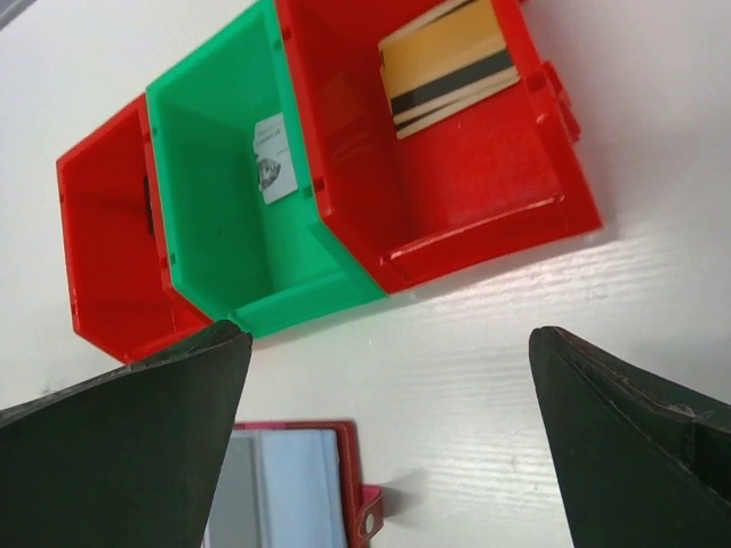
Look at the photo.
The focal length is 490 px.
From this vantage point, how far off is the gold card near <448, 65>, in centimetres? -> It's about 29.2 centimetres away.
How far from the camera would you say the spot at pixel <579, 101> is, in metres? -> Close to 0.255 metres.
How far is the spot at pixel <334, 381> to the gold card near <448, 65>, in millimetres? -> Approximately 216 millimetres.
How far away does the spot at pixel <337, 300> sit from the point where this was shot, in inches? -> Somewhere near 11.7 inches.
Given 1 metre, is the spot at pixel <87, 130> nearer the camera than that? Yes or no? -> yes
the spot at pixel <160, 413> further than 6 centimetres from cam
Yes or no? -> yes
